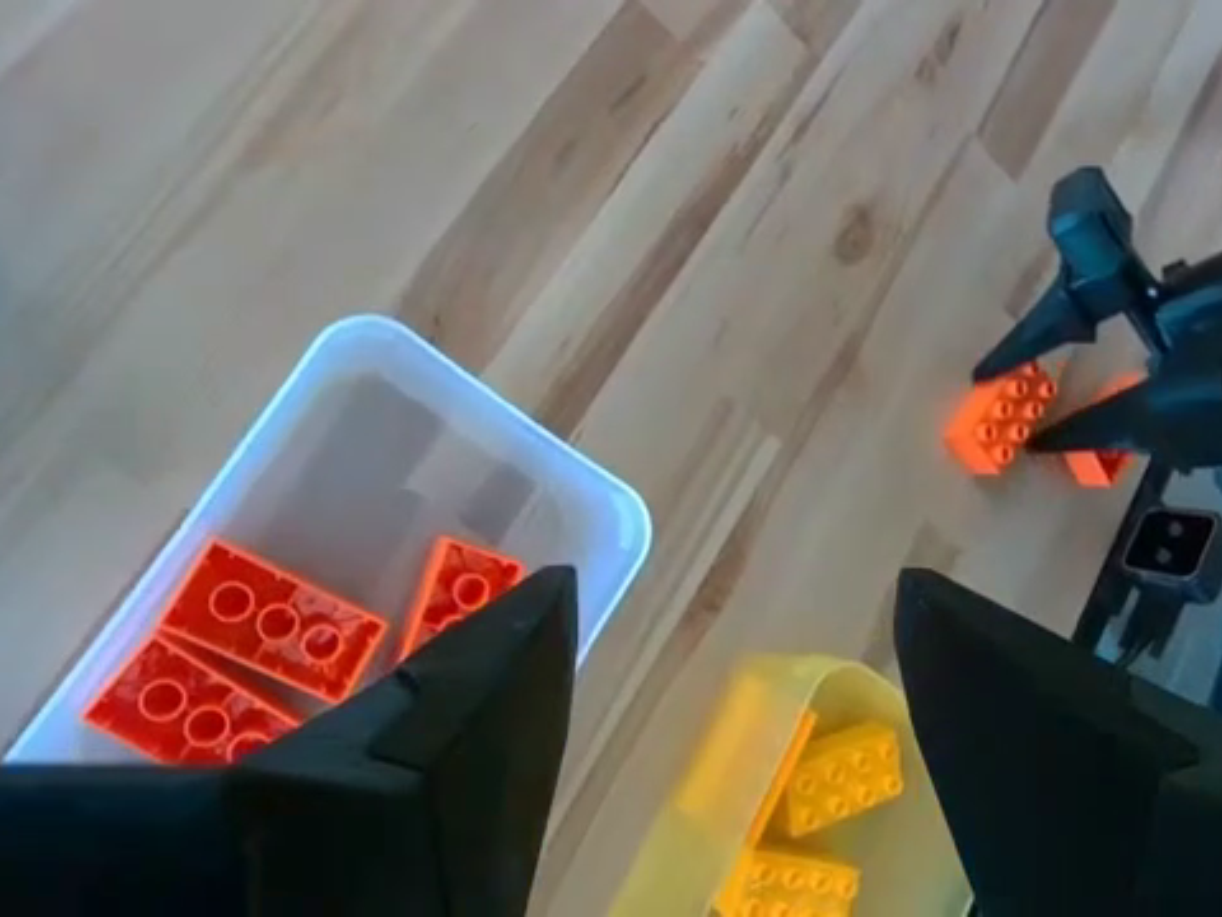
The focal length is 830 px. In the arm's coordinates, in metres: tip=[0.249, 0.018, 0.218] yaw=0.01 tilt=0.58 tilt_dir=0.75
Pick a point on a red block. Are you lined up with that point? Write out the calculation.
Red block: pixel (474, 574)
Where the gripper would land: (439, 533)
Error right in the image ~ 0.009 m
Error up in the image ~ -0.014 m
Image right, in the arm's axes = (cos(yaw), sin(yaw)) = (cos(0.01), sin(0.01)) = (1.000, 0.010)
Image up, in the arm's axes = (-sin(yaw), cos(yaw)) = (-0.010, 1.000)
Move = error right * image right + error up * image up = 0.009 * (1.000, 0.010) + (-0.014) * (-0.010, 1.000) = (0.009, -0.014) m
Goal = tip + move = (0.249, 0.018) + (0.009, -0.014) = (0.258, 0.004) m
Length of the move = sqrt(0.009**2 + (-0.014)**2) = 0.017 m
Lined up (within 0.02 m)? 0.017 < 0.02, so yes
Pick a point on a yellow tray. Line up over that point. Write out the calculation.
Yellow tray: pixel (892, 841)
Where the gripper would land: (439, 533)
Error right in the image ~ 0.230 m
Error up in the image ~ -0.166 m
Image right, in the arm's axes = (cos(yaw), sin(yaw)) = (cos(0.01), sin(0.01)) = (1.000, 0.010)
Image up, in the arm's axes = (-sin(yaw), cos(yaw)) = (-0.010, 1.000)
Move = error right * image right + error up * image up = 0.230 * (1.000, 0.010) + (-0.166) * (-0.010, 1.000) = (0.232, -0.164) m
Goal = tip + move = (0.249, 0.018) + (0.232, -0.164) = (0.481, -0.146) m
Length of the move = sqrt(0.232**2 + (-0.164)**2) = 0.284 m
Lined up before the move (within 0.02 m)? 0.284 >= 0.02, so no
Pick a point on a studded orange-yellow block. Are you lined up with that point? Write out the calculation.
Studded orange-yellow block: pixel (1001, 411)
Where the gripper would land: (439, 533)
Error right in the image ~ 0.289 m
Error up in the image ~ 0.058 m
Image right, in the arm's axes = (cos(yaw), sin(yaw)) = (cos(0.01), sin(0.01)) = (1.000, 0.010)
Image up, in the arm's axes = (-sin(yaw), cos(yaw)) = (-0.010, 1.000)
Move = error right * image right + error up * image up = 0.289 * (1.000, 0.010) + 0.058 * (-0.010, 1.000) = (0.288, 0.061) m
Goal = tip + move = (0.249, 0.018) + (0.288, 0.061) = (0.537, 0.079) m
Length of the move = sqrt(0.288**2 + 0.061**2) = 0.294 m
Lined up (within 0.02 m)? 0.294 >= 0.02, so no
